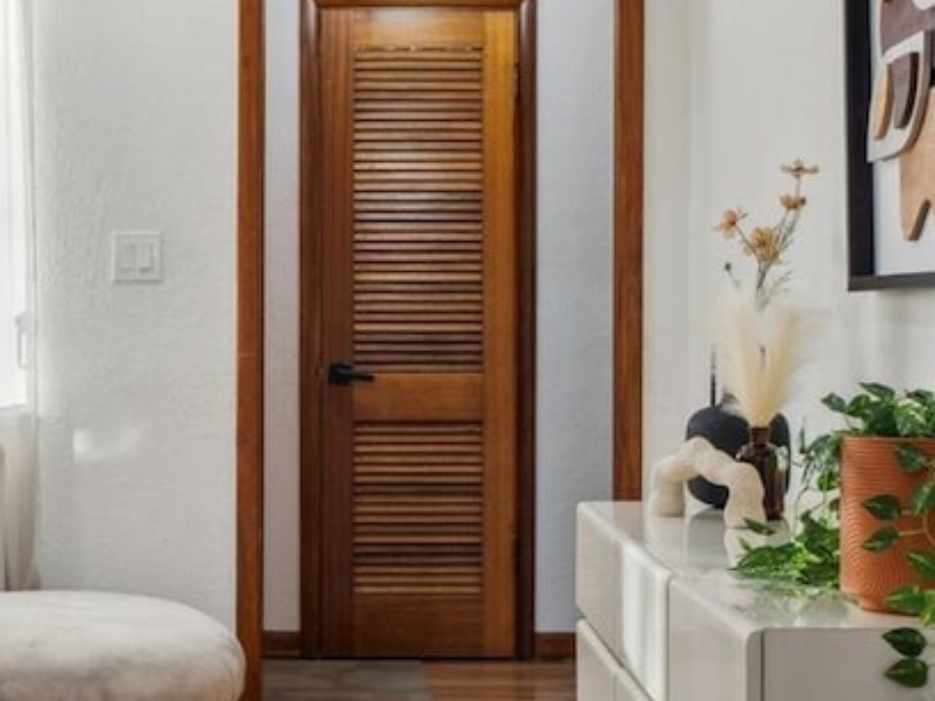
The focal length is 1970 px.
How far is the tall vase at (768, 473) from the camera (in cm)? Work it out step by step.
Endpoints: (754, 426), (778, 523)
Physical span ≈ 16.0 cm
Span in the image = √((778 - 754)² + (523 - 426)²) = 100 px
Depth = focal length · physical span / span in the image = 1970 · 16.0 / 100 = 315.2 cm
